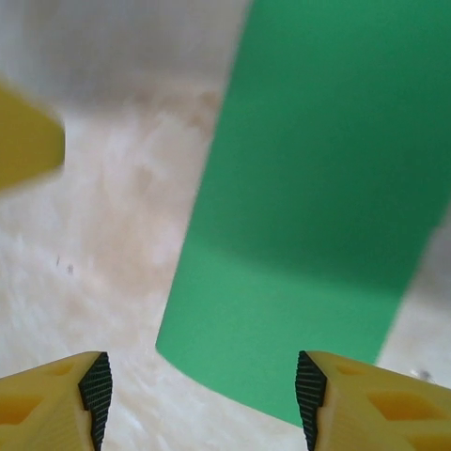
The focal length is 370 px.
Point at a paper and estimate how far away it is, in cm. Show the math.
Position in the image: (334, 197)
Endpoints: (209, 157), (437, 224)
Size in pixels = √((437 − 209)² + (224 − 157)²) = 238 px
Real size ≈ 9.4 cm
Depth = focal length × real size / size in pixels = 370 × 9.4 / 238 = 14.6 cm
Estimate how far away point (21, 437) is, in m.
0.057
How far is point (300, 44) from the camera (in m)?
0.148
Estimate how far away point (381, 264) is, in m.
0.140
